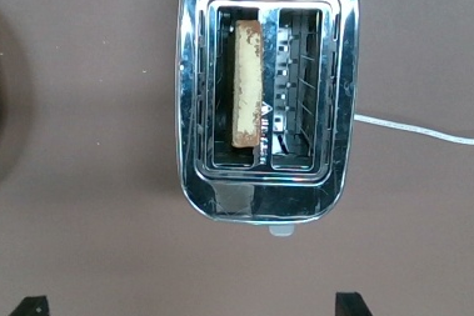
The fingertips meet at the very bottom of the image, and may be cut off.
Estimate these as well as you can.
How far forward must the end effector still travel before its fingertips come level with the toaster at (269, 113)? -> 26.5 centimeters
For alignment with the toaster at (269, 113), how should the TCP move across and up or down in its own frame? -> right by 5.2 centimeters; up by 4.1 centimeters
